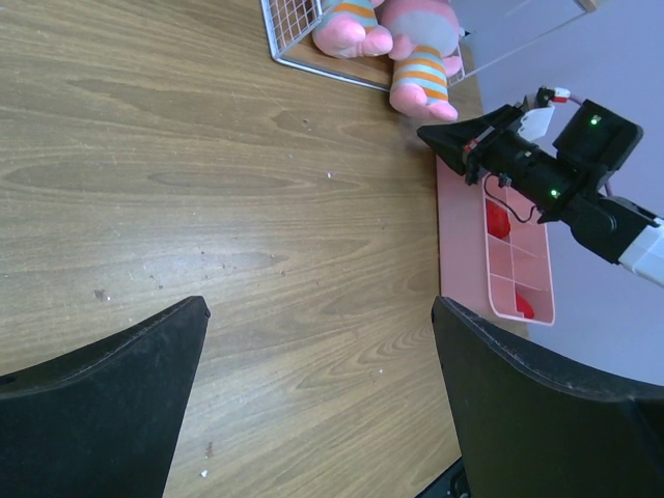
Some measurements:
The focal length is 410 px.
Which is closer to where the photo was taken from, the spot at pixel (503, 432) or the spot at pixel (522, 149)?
the spot at pixel (503, 432)

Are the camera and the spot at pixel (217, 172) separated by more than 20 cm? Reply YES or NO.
YES

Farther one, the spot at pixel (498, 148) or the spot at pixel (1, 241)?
the spot at pixel (498, 148)

